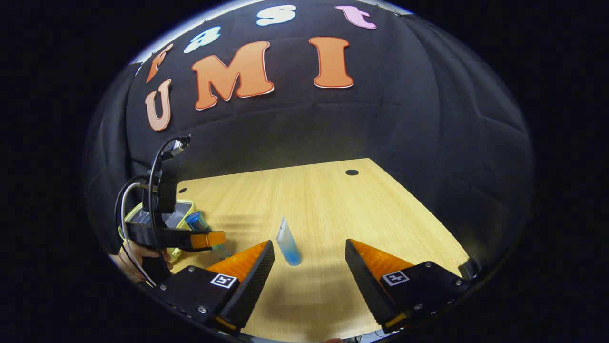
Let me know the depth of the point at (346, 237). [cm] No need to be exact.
30 centimetres
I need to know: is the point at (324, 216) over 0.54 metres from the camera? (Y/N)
N
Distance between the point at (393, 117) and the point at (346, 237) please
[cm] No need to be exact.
62 centimetres
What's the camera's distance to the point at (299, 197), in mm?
467 millimetres
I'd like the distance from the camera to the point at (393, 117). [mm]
566 millimetres
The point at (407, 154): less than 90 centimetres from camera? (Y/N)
Y
